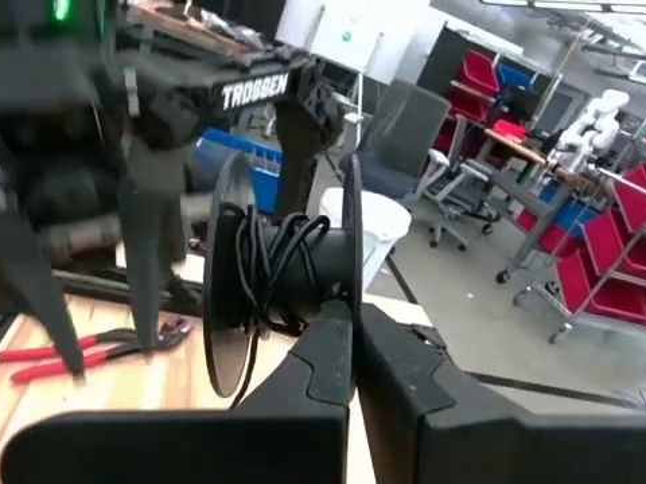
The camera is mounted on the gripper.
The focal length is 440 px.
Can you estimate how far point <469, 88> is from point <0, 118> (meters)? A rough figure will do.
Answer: 4.8
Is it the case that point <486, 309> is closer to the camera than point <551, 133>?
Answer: yep
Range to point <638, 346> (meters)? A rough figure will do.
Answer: 3.5
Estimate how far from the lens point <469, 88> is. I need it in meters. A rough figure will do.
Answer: 4.4
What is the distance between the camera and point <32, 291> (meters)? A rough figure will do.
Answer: 0.2
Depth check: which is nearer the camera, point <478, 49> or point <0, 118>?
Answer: point <0, 118>
